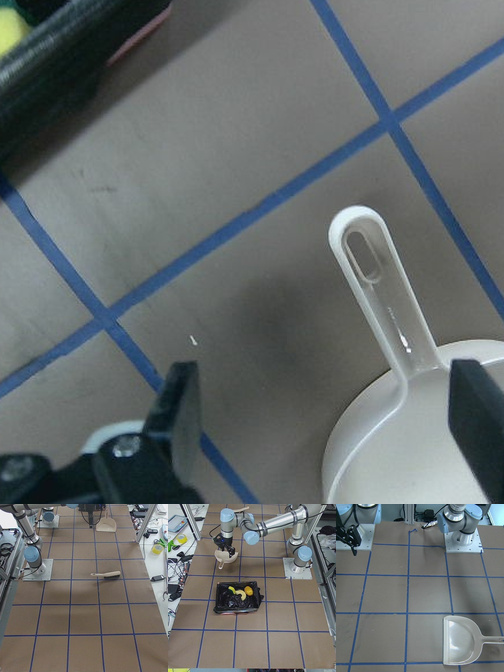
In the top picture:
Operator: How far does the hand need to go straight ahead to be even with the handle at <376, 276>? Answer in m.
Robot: 0.226 m.
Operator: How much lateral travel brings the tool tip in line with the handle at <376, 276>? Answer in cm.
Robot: Right by 4.8 cm.
